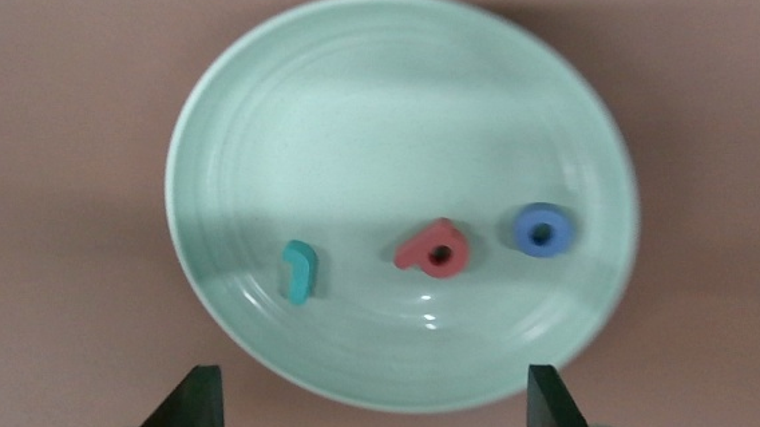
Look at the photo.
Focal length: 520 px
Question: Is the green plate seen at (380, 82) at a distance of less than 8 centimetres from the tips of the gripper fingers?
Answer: No

